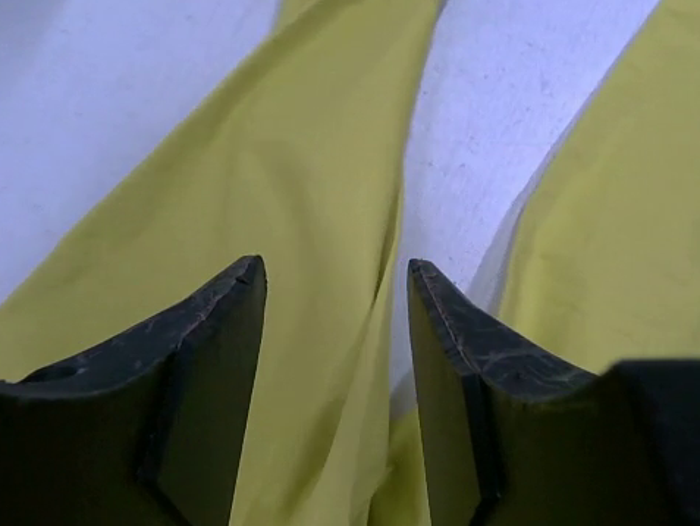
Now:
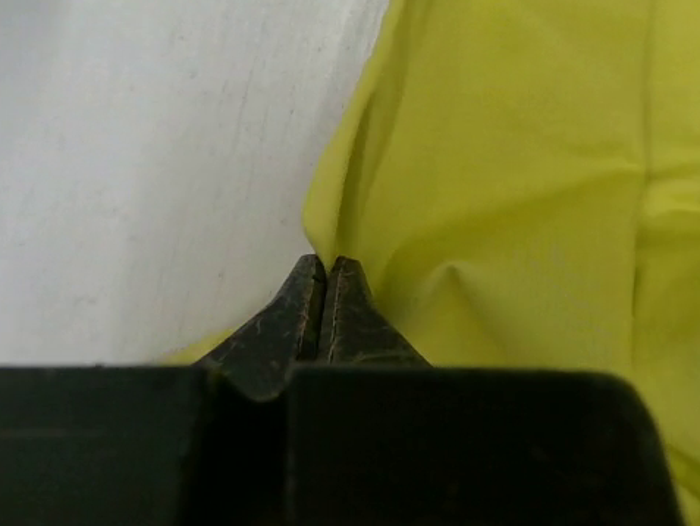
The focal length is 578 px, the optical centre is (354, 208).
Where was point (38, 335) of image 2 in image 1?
out of view
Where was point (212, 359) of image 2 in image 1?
on the gripper
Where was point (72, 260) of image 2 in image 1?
out of view
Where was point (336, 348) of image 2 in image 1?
on the gripper
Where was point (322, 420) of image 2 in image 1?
on the gripper
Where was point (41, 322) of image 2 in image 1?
out of view
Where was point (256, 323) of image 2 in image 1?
on the gripper
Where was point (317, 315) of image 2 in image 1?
on the gripper
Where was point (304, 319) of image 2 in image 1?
on the gripper
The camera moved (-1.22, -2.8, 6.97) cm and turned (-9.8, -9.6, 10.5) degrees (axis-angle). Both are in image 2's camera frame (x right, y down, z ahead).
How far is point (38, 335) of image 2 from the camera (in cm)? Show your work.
In image 1: out of view, so can't triangulate
Depth by eye ≈ 26.0 cm
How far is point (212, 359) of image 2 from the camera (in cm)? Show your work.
In image 1: it moves with the camera, so can't triangulate
Depth by eye ≈ 8.4 cm
